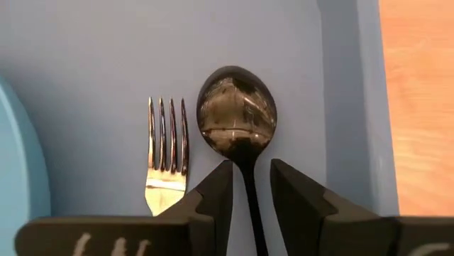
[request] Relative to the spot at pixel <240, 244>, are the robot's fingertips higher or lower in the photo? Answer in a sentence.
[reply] In the photo, the robot's fingertips appear higher than the spot at pixel <240, 244>.
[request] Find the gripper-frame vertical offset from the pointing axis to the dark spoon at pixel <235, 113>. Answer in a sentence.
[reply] The gripper's vertical error to the dark spoon at pixel <235, 113>, expressed in its own frame, is 2.5 cm up.
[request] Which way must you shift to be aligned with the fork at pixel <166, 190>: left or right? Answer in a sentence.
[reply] The fork at pixel <166, 190> lies to the gripper's left.
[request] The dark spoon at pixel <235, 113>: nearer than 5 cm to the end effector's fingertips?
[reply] yes
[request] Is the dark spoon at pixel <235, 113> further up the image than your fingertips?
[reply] Yes.
